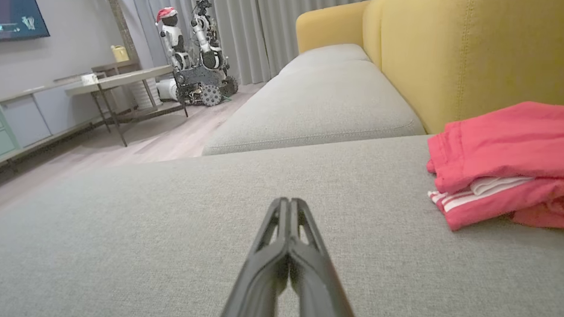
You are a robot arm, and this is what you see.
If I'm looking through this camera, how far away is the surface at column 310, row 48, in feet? Around 9.6 ft
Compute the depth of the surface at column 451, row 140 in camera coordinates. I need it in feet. Around 1.1 ft
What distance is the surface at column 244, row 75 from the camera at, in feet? Around 13.0 ft
